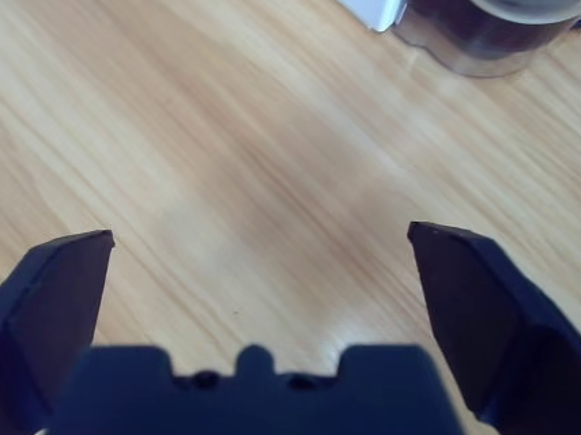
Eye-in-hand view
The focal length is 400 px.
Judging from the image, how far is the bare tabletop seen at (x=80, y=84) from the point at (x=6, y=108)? 4.9 centimetres.
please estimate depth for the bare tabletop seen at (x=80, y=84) 23.5 centimetres.
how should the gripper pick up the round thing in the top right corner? grip its sides gently and keep it upright
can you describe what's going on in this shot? the camera looks down at a light wood-grain surface that's mostly empty, with dark gripper parts along the bottom and sides. at the top right there's part of a round, see-through container with something dark inside, and the corner of a white object next to it.
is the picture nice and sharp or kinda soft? kinda soft and grainy
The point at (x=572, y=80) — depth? 22.7 centimetres.
